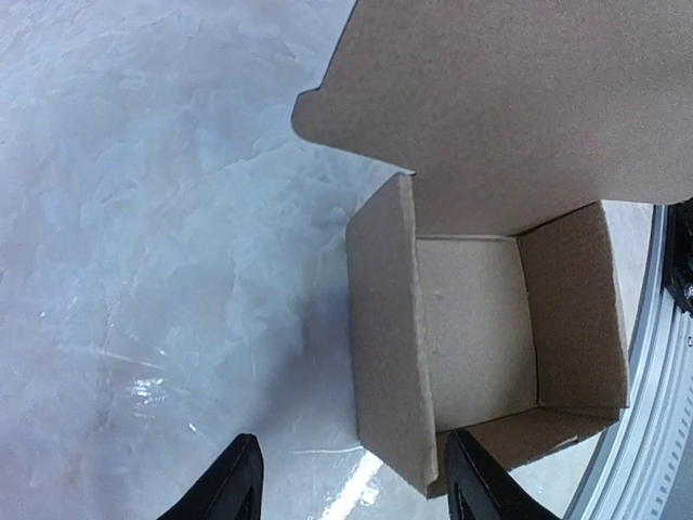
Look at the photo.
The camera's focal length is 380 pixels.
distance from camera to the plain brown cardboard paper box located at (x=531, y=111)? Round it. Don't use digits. Nine centimetres
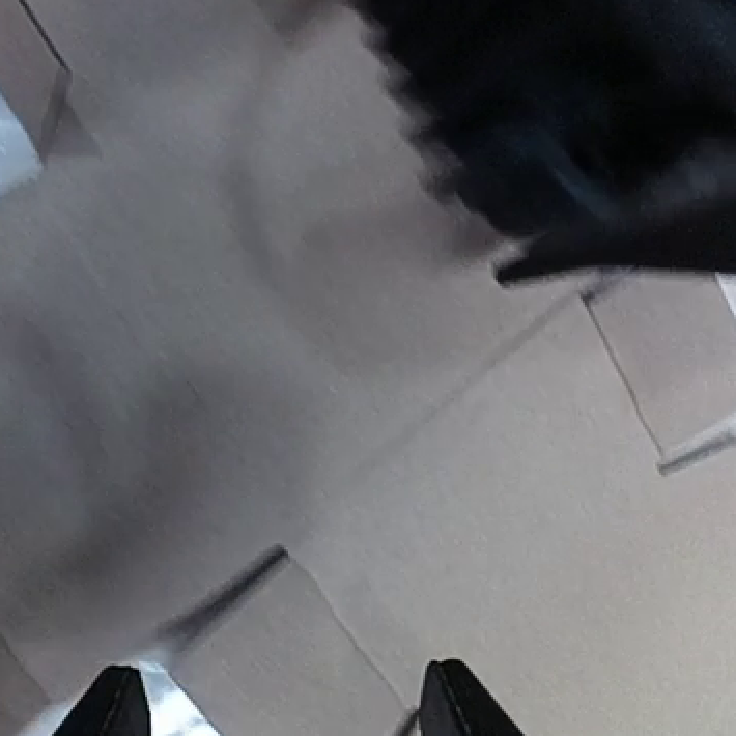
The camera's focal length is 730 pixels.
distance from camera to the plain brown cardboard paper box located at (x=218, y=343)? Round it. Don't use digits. Seventeen centimetres
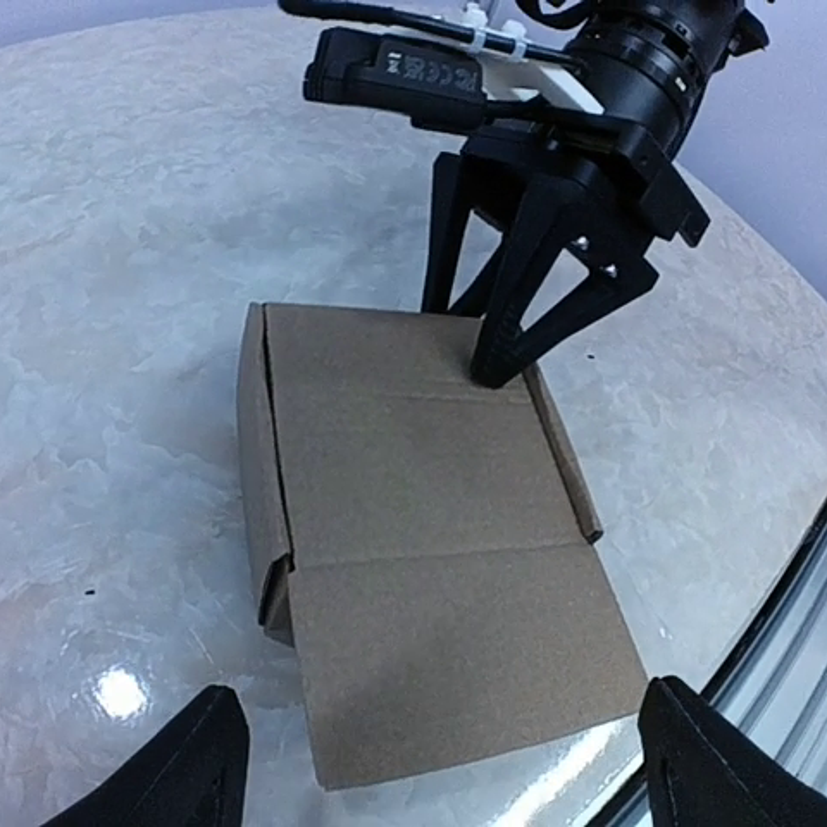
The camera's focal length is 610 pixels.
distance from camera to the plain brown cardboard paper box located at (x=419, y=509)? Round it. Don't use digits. Nineteen centimetres
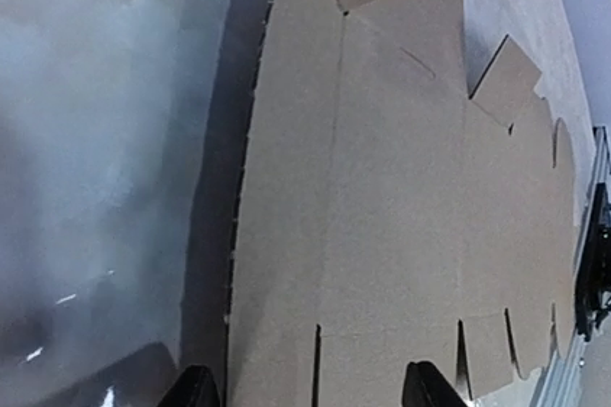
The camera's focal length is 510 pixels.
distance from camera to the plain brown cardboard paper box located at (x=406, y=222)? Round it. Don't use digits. Nineteen centimetres
